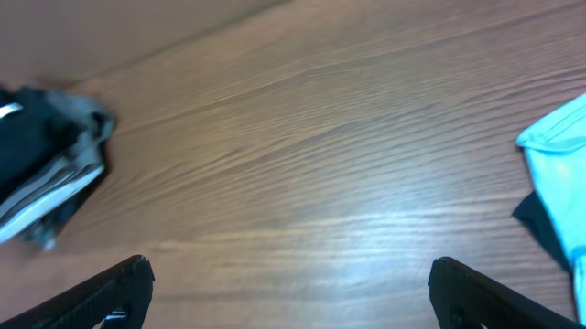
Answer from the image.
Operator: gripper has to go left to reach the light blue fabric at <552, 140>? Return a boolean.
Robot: False
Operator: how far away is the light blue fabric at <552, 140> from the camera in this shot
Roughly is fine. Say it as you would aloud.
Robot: Twenty-nine centimetres.
